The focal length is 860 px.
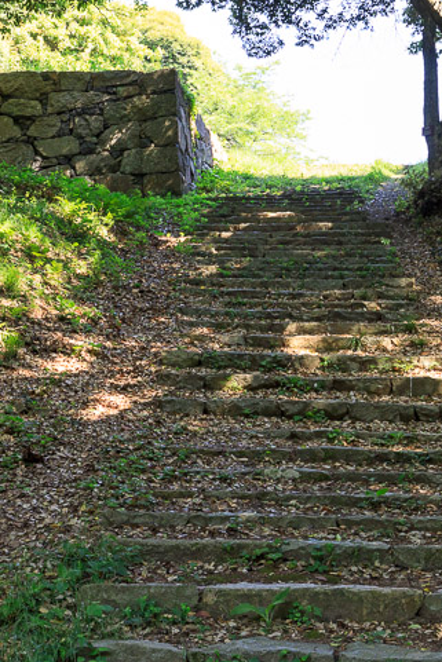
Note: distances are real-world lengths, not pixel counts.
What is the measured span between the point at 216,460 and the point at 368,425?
1.28 metres

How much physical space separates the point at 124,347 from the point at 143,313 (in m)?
0.93

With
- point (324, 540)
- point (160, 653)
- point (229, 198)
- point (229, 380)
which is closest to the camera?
point (160, 653)

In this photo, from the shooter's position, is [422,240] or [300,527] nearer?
[300,527]

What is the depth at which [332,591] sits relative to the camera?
4.17 meters

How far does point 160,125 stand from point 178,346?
17.2ft

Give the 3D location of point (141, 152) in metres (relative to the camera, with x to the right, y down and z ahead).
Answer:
(-1.14, -2.55, 12.14)

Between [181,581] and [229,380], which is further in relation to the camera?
[229,380]

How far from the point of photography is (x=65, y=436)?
598cm

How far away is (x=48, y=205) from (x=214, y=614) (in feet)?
21.8

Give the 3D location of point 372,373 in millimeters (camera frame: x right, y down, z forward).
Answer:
(1244, 347, 7160)

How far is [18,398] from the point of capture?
6.27 m

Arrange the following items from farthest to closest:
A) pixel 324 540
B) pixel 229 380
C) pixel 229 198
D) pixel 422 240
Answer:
pixel 229 198 → pixel 422 240 → pixel 229 380 → pixel 324 540

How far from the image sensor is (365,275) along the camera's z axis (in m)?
9.54

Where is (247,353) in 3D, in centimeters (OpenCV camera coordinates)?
(22, 19, 747)

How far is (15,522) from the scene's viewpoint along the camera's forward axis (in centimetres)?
492

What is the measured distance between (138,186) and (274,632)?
353 inches

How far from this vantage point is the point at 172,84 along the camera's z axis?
12112 mm

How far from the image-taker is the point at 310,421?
21.1 feet

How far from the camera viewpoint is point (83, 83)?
1216 cm

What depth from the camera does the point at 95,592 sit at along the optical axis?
4.17 meters

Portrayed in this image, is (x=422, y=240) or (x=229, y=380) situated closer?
(x=229, y=380)

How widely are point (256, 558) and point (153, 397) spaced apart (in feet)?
8.13
